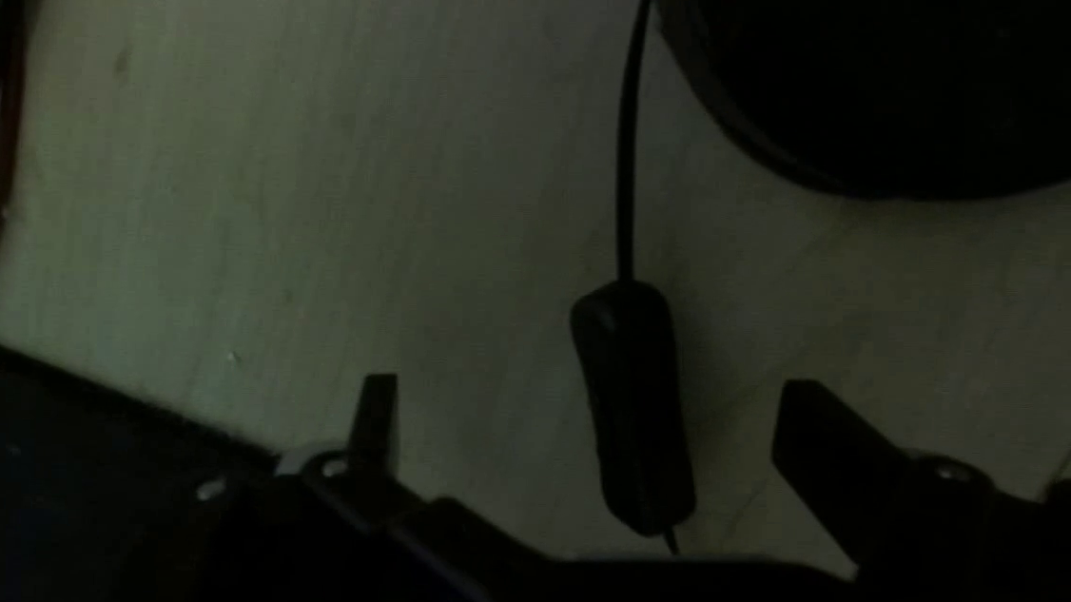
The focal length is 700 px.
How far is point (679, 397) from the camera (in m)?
0.16
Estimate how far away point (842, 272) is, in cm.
16.0
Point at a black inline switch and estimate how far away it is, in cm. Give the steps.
Pixel: (620, 315)
Edges: (613, 282), (661, 534)
Size in the image = √((661 - 613)² + (534 - 282)²) = 257 px
Real size ≈ 5.9 cm
Distance from the camera = focal length · real size / size in the image = 700 · 5.9 / 257 = 16.1 cm
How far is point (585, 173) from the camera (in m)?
0.15
